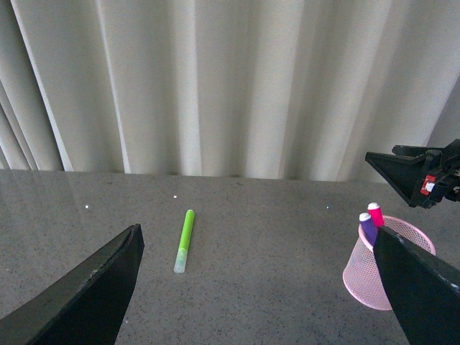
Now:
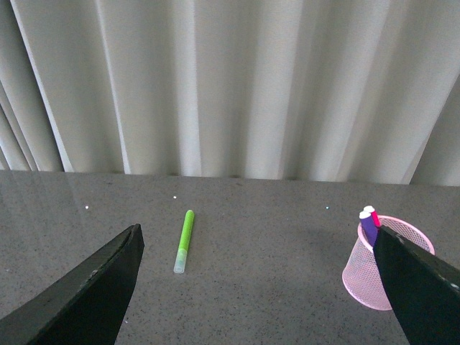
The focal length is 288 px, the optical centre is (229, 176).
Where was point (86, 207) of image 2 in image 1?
[86, 206]
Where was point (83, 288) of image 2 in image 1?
on the gripper
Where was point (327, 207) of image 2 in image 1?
[327, 207]
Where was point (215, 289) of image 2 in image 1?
[216, 289]
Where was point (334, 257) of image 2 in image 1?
[335, 257]
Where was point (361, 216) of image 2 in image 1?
[361, 217]
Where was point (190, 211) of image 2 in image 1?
[191, 211]
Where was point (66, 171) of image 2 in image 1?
[66, 170]
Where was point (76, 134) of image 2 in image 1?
[76, 133]
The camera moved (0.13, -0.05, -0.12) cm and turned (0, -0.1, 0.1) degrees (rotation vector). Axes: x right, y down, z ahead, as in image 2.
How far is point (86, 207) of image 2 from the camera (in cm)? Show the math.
Match in image 1: (86, 206)
Lens distortion: small
Corrected for the turn = (86, 206) rotated by (0, 0.1, -0.1) degrees = (87, 206)
Shift in x = 87 - 86 = 1 px, too small to triangulate
Estimated depth ~ 54.3 cm
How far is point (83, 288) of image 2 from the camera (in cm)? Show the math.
Match in image 1: it moves with the camera, so can't triangulate
Estimated depth ~ 6.7 cm
